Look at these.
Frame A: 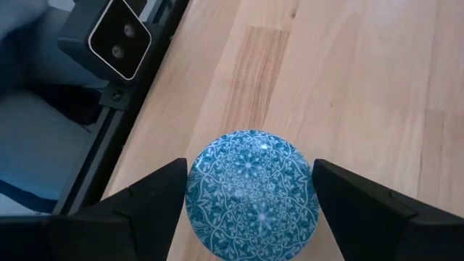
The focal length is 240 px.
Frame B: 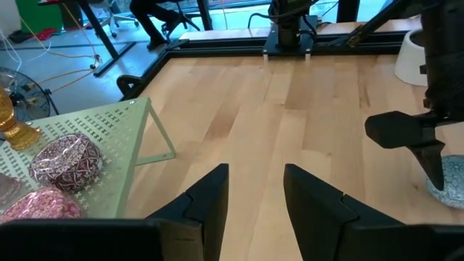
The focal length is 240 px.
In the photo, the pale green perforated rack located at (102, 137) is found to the left of the gripper.
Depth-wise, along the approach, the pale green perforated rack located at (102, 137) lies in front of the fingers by 198mm.
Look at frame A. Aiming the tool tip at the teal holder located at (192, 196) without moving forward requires 27mm left and 7mm down.
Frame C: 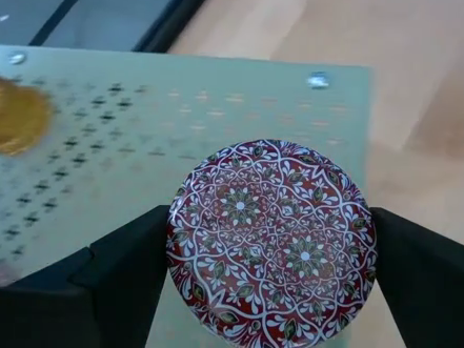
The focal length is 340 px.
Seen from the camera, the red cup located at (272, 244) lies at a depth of 95mm.
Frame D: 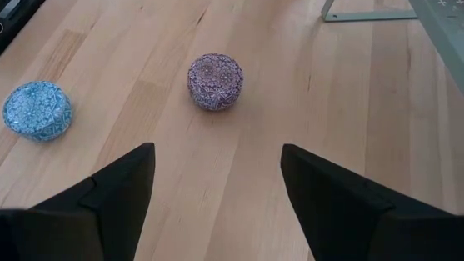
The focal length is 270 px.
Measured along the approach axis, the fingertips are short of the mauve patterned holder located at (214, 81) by 189mm.
